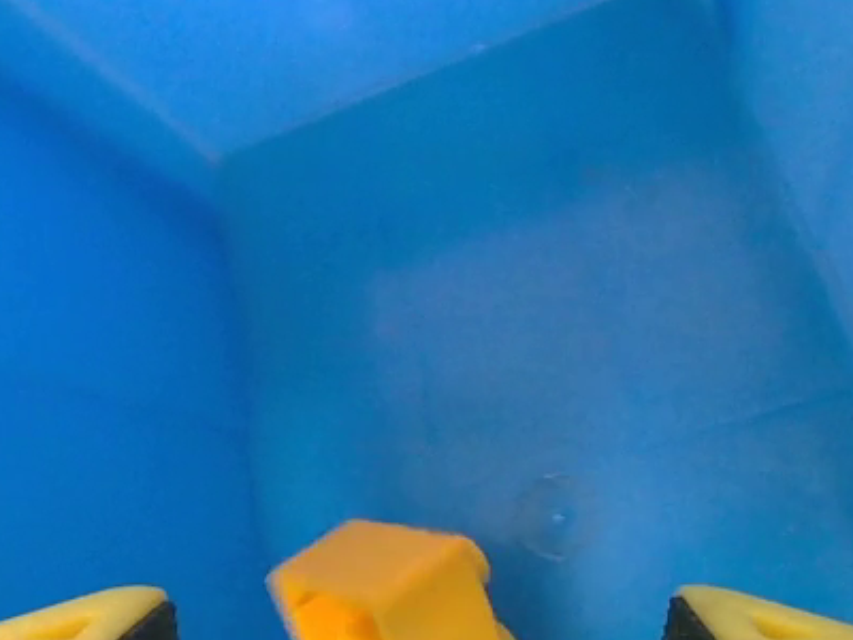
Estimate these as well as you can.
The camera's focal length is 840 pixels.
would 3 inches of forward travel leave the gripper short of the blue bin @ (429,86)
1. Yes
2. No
1
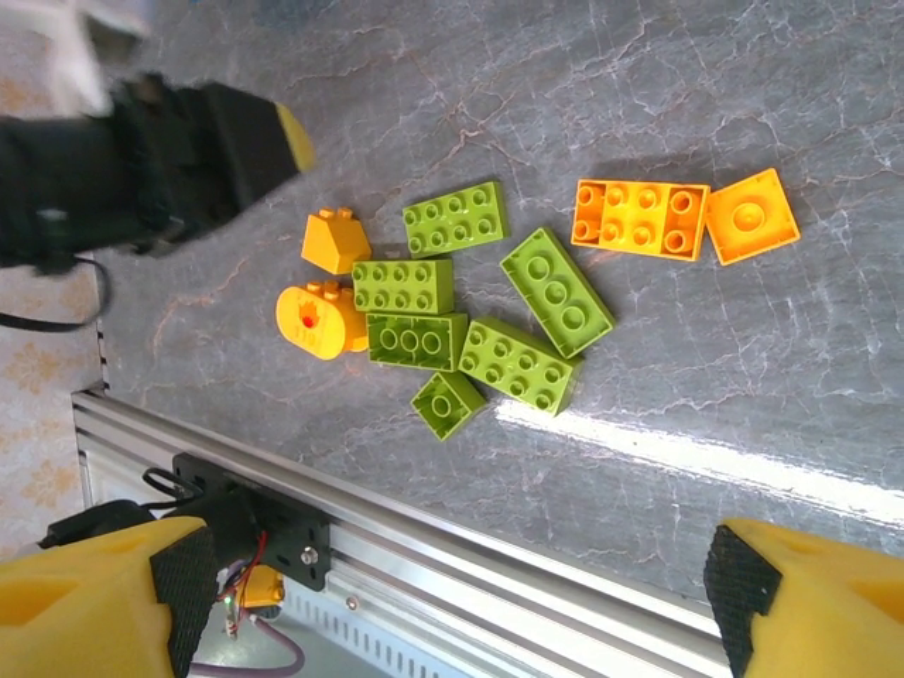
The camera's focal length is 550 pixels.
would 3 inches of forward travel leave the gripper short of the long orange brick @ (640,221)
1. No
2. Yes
2
